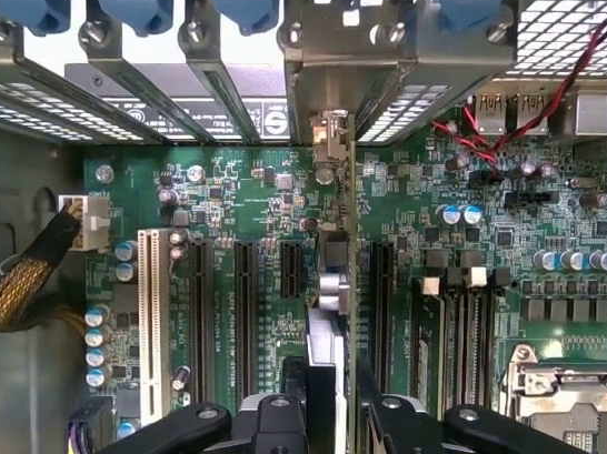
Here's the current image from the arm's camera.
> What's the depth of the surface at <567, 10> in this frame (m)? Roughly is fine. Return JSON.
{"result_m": 0.11}
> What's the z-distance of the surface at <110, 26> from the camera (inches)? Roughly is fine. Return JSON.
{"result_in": 3}
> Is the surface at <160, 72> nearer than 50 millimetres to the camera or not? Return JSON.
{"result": false}
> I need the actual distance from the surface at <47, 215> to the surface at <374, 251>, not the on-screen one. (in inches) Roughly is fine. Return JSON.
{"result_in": 5}
